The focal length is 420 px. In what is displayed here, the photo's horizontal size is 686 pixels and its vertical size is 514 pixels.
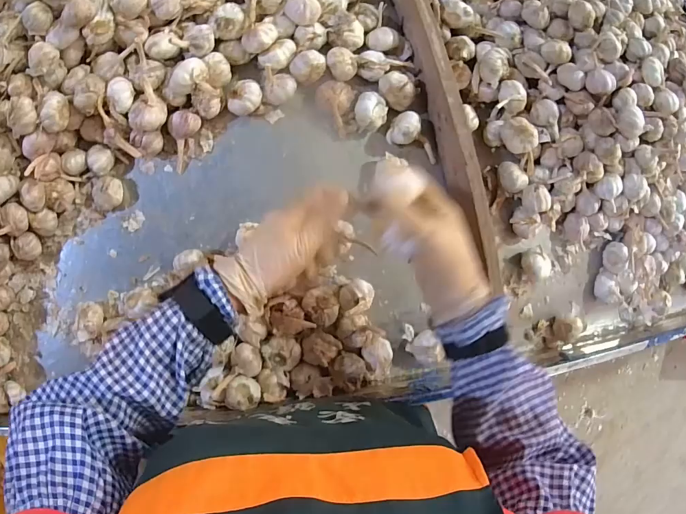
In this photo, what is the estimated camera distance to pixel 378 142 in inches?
21.83

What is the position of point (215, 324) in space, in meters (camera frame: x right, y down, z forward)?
(-0.114, 0.060, 0.365)

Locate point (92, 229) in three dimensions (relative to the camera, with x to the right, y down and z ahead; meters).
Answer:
(-0.355, -0.045, 0.526)

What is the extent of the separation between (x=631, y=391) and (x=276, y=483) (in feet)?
7.59

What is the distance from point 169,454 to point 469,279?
298mm

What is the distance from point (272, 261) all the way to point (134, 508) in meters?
0.23

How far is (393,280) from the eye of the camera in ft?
1.90

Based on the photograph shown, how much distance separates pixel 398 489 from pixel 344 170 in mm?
422

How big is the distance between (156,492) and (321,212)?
0.27m

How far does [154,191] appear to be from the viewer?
1.742 feet

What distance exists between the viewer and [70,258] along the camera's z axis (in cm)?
52.5

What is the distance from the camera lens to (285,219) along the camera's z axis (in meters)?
0.38

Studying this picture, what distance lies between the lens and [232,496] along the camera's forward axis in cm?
20.5

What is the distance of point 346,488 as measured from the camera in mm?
223

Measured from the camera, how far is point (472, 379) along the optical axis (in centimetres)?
38.9

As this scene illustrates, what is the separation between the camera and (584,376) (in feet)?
5.86

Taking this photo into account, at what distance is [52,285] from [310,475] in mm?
517

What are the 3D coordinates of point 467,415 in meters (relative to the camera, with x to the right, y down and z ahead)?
(0.129, 0.161, 0.400)
